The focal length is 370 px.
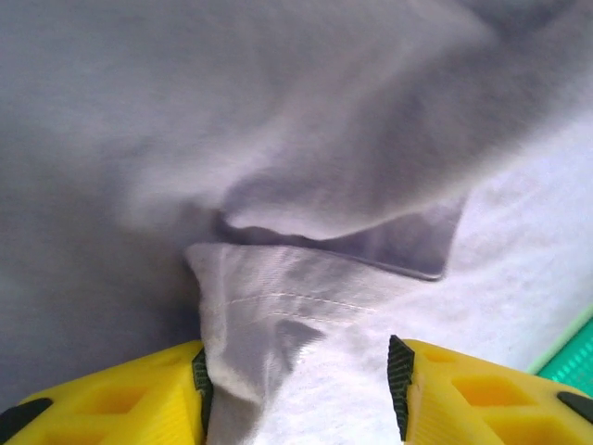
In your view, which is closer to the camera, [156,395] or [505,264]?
[156,395]

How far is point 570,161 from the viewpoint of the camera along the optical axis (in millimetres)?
181

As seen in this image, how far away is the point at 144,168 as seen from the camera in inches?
3.10

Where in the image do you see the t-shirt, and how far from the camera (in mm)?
(278, 306), 116 mm

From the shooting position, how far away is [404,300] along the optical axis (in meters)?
0.17

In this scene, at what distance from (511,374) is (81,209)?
0.306 feet

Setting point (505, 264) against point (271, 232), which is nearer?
point (271, 232)

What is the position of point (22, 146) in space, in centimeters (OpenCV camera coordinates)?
(-5.0, -1.4, 6.6)

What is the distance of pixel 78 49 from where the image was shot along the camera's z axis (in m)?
0.06

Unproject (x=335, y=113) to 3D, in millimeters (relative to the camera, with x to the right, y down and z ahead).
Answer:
(10, -28, 95)

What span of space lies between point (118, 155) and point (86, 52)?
20 mm

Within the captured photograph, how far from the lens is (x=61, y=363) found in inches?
3.83

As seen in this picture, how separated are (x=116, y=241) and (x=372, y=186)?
0.229 feet

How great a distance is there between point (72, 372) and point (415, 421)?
0.299ft

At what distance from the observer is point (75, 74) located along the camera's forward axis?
63mm

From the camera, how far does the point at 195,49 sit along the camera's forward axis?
0.07 meters

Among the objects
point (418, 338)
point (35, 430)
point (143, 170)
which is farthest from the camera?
point (418, 338)

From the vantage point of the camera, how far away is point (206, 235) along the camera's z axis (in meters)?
0.10
